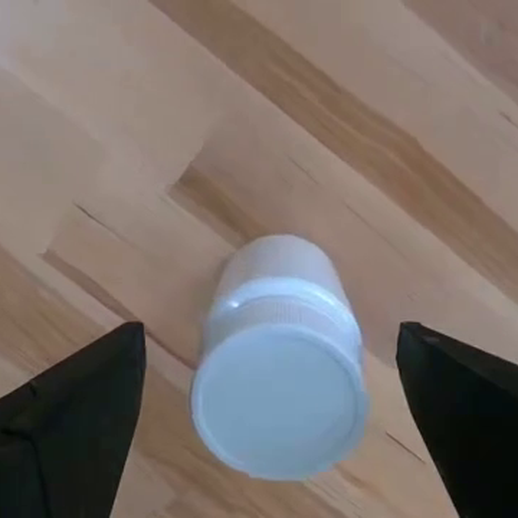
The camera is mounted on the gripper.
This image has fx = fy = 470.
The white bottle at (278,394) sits 19 millimeters from the gripper's fingertips.
